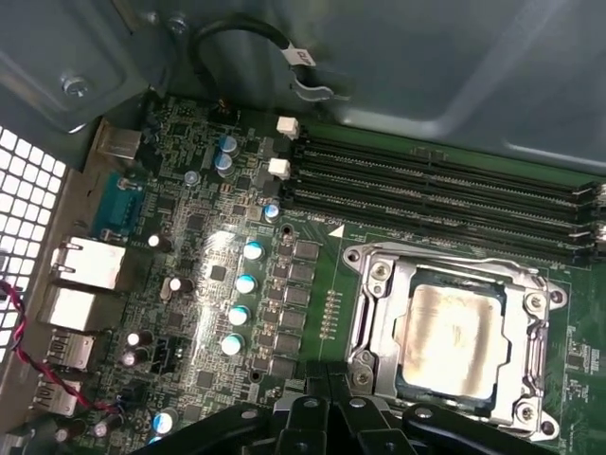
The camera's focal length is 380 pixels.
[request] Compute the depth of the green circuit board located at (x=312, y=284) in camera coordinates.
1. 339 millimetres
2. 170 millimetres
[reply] 2.
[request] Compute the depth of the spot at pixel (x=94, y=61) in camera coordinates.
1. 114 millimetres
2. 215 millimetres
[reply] 1.
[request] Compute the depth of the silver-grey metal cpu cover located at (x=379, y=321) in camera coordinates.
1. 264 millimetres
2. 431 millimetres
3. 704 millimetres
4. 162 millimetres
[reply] 4.
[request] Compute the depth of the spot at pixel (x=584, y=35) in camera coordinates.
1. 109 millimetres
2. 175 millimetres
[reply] 1.
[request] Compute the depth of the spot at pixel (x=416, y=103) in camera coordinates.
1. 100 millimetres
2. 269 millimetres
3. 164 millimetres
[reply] 3.
